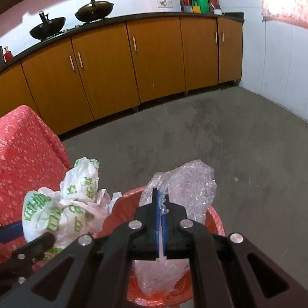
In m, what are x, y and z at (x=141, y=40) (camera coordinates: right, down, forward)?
(-0.093, -0.785, 0.914)

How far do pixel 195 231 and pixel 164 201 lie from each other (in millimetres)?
34

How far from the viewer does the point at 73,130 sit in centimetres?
122.6

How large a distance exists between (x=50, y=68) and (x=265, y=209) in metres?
1.409

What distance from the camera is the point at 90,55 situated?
85.3 cm

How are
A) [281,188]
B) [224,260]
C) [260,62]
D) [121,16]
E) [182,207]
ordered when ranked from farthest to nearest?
[260,62] > [121,16] > [281,188] > [182,207] > [224,260]

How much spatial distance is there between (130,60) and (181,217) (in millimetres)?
1146

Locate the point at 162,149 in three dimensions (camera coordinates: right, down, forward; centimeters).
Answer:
(4.9, -2.7, 89.7)

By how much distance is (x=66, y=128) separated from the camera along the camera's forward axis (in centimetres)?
108.0

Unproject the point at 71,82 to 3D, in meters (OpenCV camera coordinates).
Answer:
(-0.561, -0.478, 0.905)

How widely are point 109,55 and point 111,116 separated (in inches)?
20.08

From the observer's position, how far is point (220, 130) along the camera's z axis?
3.116ft

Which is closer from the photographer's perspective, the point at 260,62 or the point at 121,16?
the point at 121,16

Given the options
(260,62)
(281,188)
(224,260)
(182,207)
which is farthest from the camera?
(260,62)

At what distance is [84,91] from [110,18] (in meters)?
0.554

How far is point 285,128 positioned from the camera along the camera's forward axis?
2.847 feet

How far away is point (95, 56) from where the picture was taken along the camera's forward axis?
0.868 metres

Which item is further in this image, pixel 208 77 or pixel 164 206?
pixel 208 77

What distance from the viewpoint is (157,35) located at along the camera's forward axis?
3.032ft

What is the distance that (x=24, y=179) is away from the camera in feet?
0.924

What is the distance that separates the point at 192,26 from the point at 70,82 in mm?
1014

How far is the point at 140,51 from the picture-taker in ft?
3.166

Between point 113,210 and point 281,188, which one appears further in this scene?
point 281,188
